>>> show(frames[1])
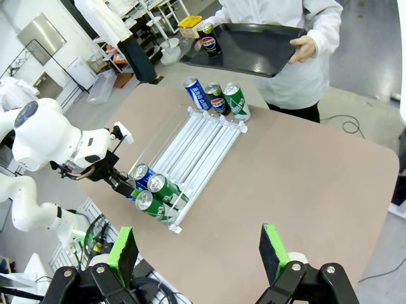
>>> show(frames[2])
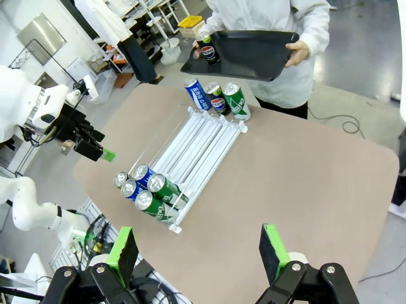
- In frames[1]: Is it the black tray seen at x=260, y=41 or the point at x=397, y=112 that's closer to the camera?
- the black tray seen at x=260, y=41
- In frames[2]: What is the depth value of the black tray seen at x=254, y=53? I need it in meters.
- 0.62 m
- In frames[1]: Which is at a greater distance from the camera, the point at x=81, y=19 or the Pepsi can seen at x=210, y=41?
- the point at x=81, y=19
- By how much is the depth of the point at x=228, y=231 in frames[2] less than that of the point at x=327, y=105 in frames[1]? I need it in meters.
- 1.08 m
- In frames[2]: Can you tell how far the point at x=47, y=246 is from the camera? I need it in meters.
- 2.22 m
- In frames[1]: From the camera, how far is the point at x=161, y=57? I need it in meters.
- 3.05 m
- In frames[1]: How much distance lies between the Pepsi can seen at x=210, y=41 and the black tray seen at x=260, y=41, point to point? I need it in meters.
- 0.15 m
